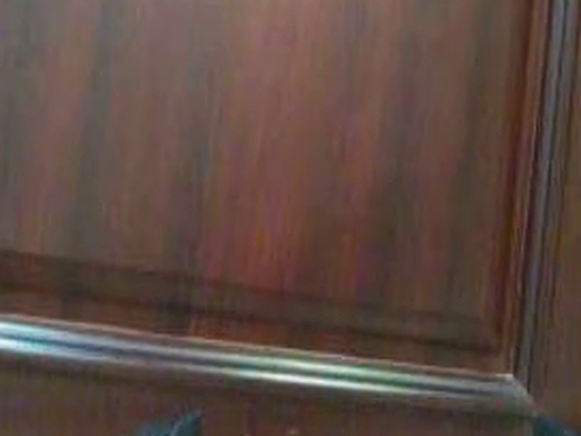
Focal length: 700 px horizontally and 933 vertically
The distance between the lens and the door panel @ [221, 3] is 41.2 cm.
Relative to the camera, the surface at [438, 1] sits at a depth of 43.3 cm.
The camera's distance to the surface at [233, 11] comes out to 41.3 cm.
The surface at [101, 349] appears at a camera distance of 40.5 cm.
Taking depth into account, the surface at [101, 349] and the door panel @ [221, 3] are 16.7 cm apart.
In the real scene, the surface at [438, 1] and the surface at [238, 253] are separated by 17.4 cm, point to point.
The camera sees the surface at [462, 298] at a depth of 44.0 cm.
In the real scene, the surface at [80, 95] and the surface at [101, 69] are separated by 1.6 cm, point to point.
